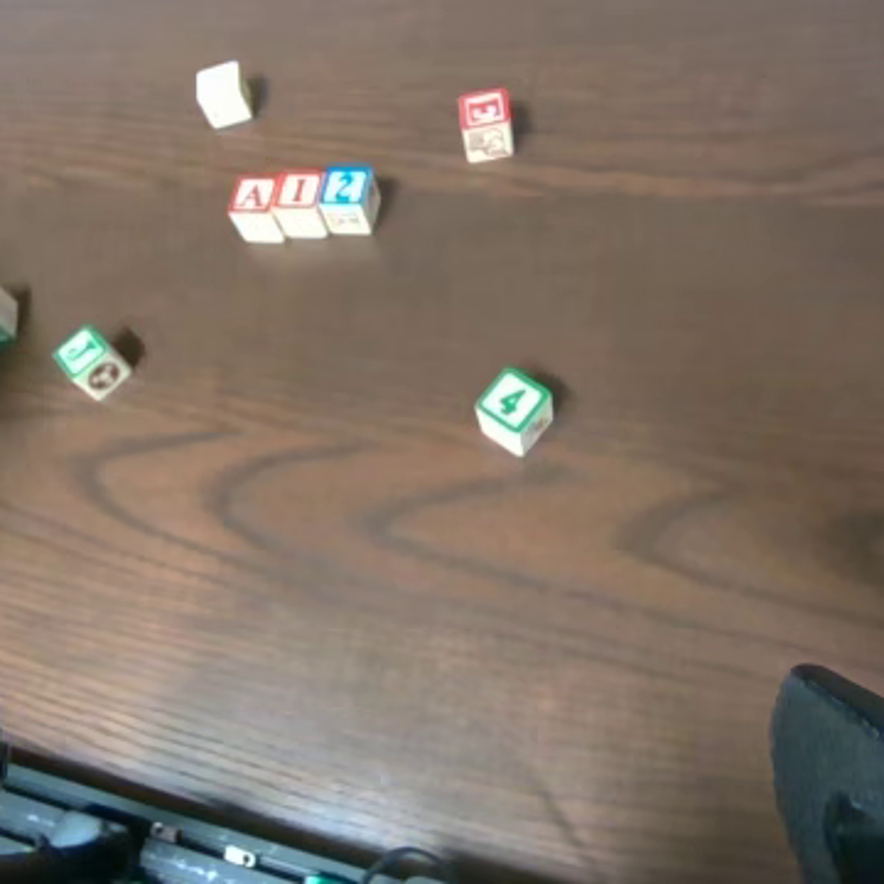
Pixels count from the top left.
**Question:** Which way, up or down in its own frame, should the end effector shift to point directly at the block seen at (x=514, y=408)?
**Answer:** down

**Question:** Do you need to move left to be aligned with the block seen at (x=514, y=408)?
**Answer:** no

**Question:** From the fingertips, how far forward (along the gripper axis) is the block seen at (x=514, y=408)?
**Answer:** 31.0 cm

